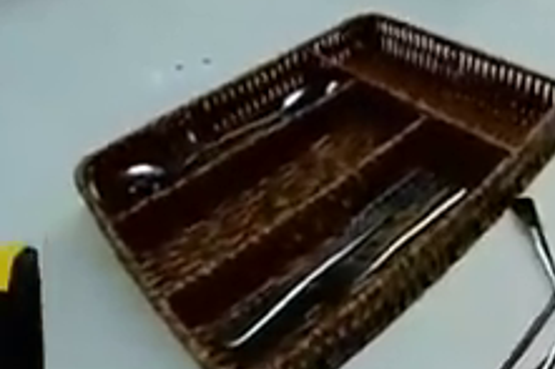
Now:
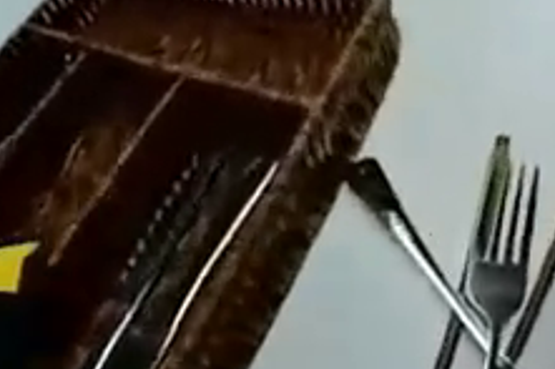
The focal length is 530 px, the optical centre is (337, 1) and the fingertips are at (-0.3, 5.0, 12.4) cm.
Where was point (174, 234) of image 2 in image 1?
[394, 208]
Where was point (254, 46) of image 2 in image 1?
[469, 109]
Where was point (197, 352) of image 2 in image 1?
[390, 282]
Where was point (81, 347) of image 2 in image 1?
[304, 259]
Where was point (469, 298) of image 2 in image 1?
out of view
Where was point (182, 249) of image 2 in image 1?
[398, 218]
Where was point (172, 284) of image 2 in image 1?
[384, 236]
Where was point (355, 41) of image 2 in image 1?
[542, 124]
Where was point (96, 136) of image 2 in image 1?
[340, 138]
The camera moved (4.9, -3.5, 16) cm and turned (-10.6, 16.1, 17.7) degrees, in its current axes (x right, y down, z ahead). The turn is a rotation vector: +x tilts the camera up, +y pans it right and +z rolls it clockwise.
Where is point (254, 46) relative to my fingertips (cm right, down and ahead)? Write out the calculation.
Same point in image 1: (469, 109)
Lens distortion: too large to triangulate
Depth ~ 33.4 cm
Right of the camera = (x - centre x) * depth / focal length = (254 - 337) * 33.4 / 530 = -5.2 cm
Down from the camera = (y - centre y) * depth / focal length = (46 - 1) * 33.4 / 530 = 2.8 cm
Offset = (right, down, depth) - fingertips = (-5.2, 2.8, 33.4) - (-0.3, 5.0, 12.4) = (-4.9, -2.2, 21.0) cm
Between the fingers? no
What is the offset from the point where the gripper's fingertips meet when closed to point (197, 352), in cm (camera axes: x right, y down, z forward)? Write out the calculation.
Same point in image 1: (390, 282)
Lens distortion: too large to triangulate
Depth ~ 15.5 cm
Right of the camera ~ -5.1 cm
Down from the camera ~ 12.6 cm
Offset = (right, down, depth) - fingertips = (-5.1, 12.6, 15.5) - (-0.3, 5.0, 12.4) = (-4.8, 7.6, 3.1) cm
Between the fingers? no
